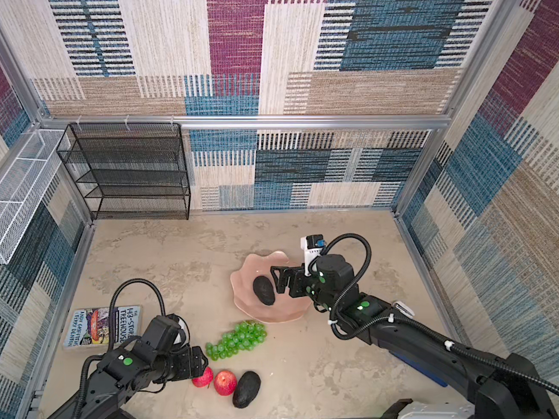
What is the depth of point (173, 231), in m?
1.186
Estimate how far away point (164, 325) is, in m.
0.628
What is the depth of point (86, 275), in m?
1.077
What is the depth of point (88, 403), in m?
0.502
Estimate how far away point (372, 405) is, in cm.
80.7
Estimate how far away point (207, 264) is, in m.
1.085
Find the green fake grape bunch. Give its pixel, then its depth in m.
(245, 336), 0.863 m
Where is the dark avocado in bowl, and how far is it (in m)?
(263, 287), 0.948 m
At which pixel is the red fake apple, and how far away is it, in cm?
(225, 382), 79.5 cm
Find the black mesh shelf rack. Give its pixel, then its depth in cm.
(120, 174), 113.8 cm
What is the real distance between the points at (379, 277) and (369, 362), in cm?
29.5
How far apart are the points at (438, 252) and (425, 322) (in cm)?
25.2
